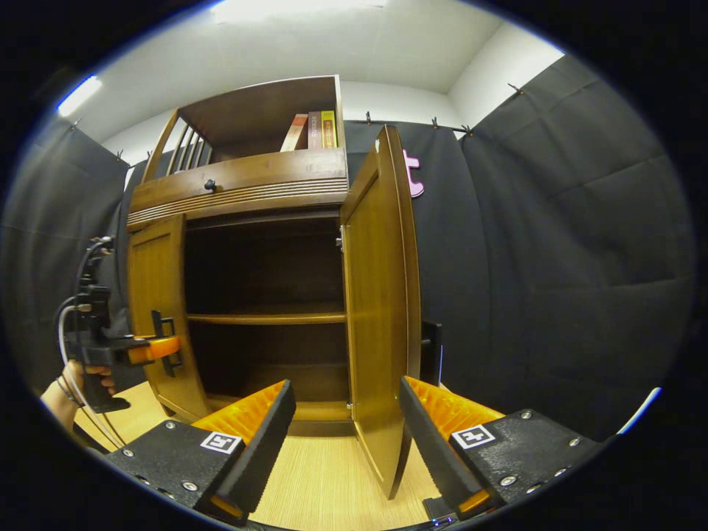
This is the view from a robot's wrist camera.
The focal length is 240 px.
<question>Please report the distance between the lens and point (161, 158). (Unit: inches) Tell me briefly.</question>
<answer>Point (161, 158) has a depth from the camera of 37.3 in.</answer>
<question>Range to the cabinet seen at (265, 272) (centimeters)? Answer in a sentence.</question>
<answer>From the viewpoint of this photo, the cabinet seen at (265, 272) is 80.5 cm away.</answer>
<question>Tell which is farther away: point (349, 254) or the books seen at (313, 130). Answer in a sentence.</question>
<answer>Of the pair point (349, 254) and the books seen at (313, 130), the one farther out is the books seen at (313, 130).</answer>
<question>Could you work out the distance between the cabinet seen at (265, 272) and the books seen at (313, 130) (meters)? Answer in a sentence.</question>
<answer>The distance of the cabinet seen at (265, 272) from the books seen at (313, 130) is about 0.571 m.</answer>
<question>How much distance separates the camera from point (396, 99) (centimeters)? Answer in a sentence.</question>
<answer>From where the picture was taken, point (396, 99) is about 122.9 cm away.</answer>
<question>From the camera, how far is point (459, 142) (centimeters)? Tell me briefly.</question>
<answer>The distance between the lens and point (459, 142) is 104.2 cm.</answer>
